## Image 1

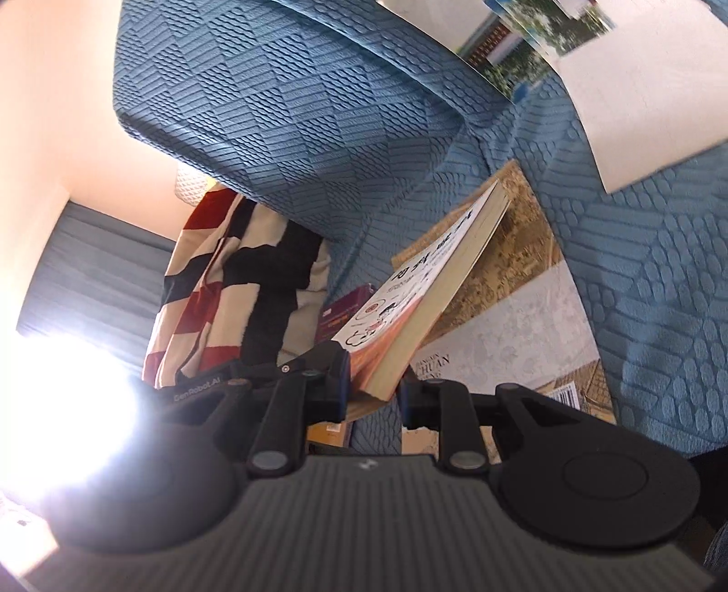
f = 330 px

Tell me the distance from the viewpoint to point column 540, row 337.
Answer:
around 200mm
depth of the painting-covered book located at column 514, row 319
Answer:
around 225mm
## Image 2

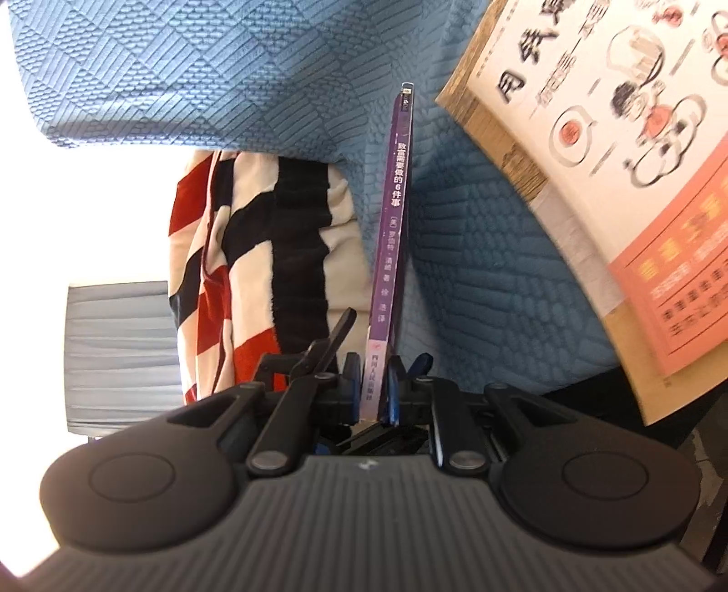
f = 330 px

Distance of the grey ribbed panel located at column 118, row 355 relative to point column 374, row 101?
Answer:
around 3283mm
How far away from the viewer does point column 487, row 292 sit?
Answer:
around 232mm
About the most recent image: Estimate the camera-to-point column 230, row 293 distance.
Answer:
around 453mm
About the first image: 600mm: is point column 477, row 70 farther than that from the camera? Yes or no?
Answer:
no
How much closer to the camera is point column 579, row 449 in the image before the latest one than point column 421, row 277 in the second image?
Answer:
260mm
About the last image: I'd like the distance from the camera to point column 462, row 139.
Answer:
around 239mm
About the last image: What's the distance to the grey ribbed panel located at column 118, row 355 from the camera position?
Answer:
around 2465mm
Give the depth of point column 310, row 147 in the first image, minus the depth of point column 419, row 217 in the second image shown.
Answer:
156mm
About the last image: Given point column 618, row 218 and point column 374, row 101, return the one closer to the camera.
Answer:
point column 618, row 218
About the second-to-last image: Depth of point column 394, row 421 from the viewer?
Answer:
around 317mm
